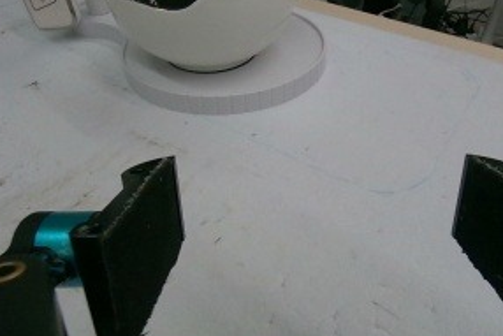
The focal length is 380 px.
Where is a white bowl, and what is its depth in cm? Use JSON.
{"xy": [206, 37], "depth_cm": 24.0}
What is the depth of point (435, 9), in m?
1.581
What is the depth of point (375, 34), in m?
0.362
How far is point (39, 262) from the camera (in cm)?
6.7
